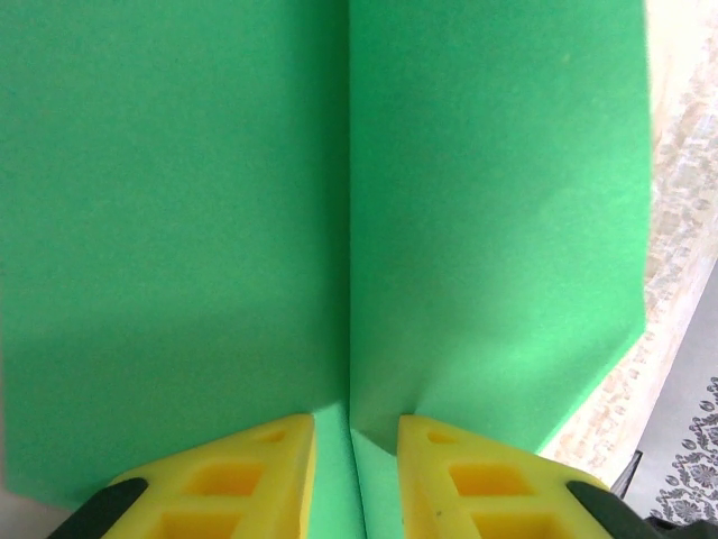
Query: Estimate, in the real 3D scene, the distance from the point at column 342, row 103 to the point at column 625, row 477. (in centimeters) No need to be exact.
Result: 73
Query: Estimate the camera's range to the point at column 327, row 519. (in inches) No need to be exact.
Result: 4
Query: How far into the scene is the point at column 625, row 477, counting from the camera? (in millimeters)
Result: 612
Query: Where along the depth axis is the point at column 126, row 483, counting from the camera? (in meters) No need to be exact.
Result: 0.06
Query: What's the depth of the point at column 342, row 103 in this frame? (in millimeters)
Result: 71
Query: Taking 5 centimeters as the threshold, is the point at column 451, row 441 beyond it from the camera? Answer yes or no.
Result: yes
